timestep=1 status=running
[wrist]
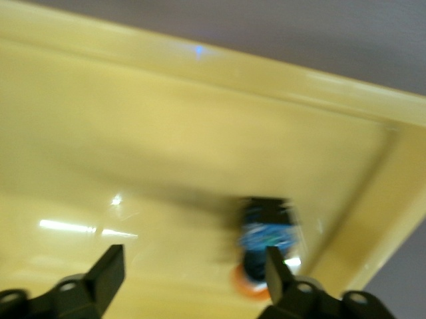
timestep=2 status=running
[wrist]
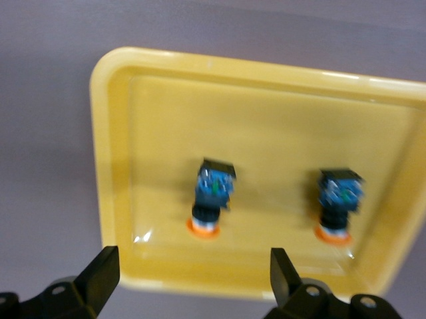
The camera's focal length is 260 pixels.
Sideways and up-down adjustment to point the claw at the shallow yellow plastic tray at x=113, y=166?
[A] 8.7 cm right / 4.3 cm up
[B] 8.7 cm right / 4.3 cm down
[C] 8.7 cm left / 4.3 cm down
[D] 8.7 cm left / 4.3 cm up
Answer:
[D]
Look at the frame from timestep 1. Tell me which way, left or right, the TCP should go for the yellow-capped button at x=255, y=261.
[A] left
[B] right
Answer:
[B]
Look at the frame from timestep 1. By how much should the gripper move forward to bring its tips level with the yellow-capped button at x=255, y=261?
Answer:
2.1 cm
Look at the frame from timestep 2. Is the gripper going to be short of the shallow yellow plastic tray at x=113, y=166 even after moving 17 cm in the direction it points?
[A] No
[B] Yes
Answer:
[A]
